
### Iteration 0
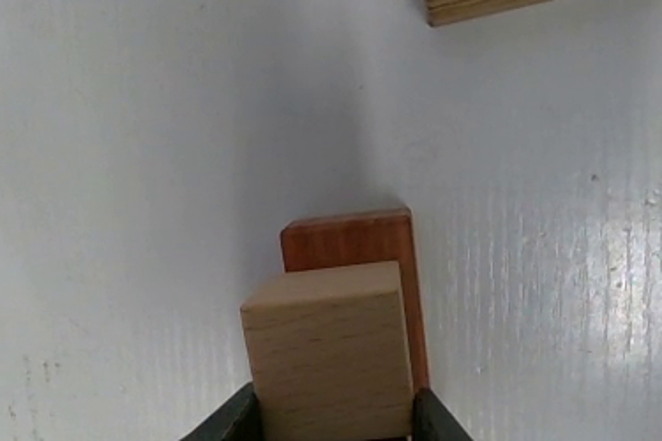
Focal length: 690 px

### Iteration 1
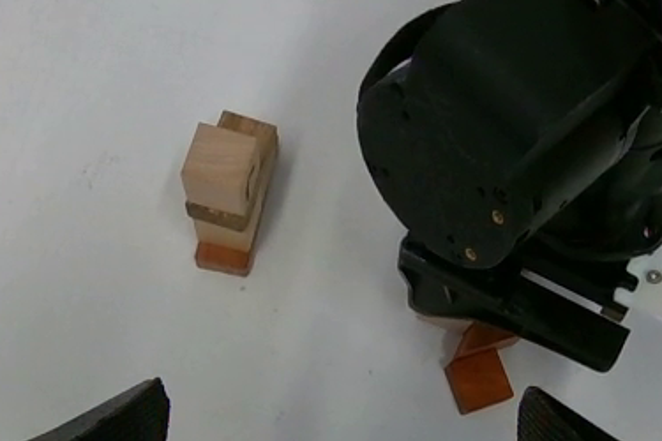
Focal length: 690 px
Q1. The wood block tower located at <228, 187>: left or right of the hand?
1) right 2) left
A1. 2


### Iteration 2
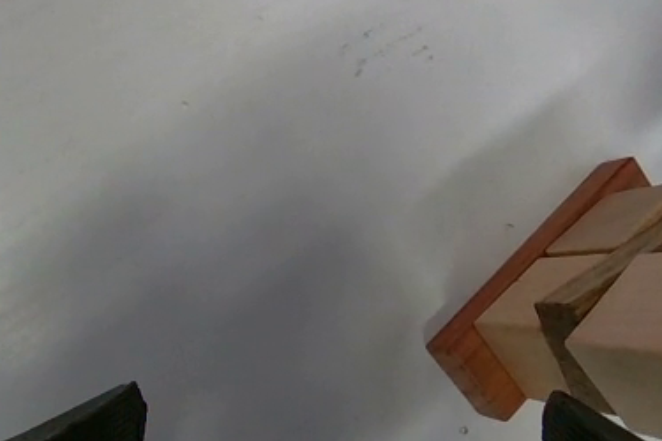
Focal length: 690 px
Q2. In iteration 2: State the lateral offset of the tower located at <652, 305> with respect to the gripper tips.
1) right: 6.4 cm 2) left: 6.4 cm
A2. 1


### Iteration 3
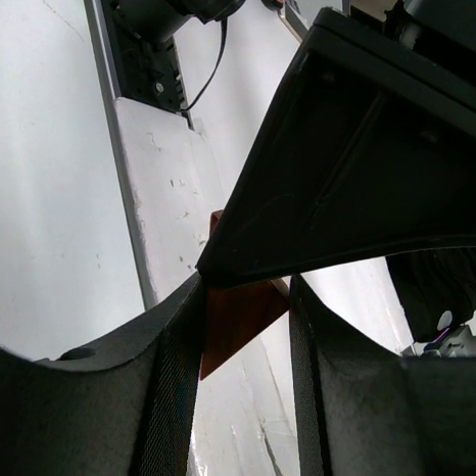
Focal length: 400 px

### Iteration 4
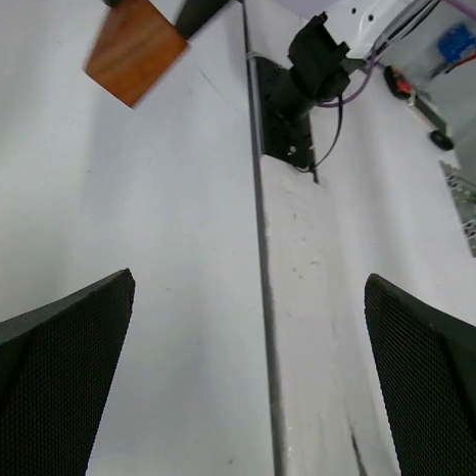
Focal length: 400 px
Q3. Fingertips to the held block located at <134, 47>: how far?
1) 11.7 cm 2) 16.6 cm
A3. 1

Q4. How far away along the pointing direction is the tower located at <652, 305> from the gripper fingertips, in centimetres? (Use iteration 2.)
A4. 1.1 cm

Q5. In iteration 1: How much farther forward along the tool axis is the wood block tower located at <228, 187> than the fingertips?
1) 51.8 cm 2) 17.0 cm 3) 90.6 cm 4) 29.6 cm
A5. 2

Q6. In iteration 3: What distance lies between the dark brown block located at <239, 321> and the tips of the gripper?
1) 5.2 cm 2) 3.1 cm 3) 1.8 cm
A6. 3

